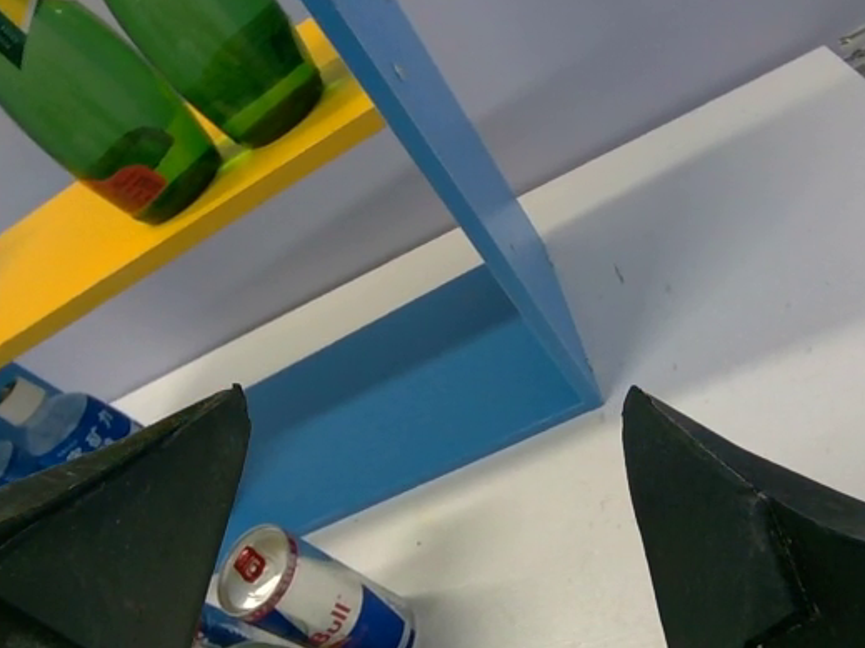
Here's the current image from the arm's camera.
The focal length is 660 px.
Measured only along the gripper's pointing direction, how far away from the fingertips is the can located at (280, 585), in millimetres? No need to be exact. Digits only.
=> 36
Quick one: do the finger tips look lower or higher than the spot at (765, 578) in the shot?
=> Higher.
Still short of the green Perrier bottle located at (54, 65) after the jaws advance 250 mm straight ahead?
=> Nope.
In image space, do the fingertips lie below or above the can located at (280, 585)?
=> Above.
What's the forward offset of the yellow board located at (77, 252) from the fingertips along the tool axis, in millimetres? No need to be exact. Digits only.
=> 210
